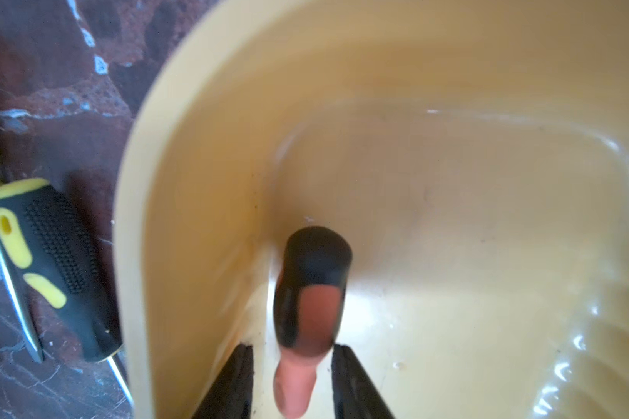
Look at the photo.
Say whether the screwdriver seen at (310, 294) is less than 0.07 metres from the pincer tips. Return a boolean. True
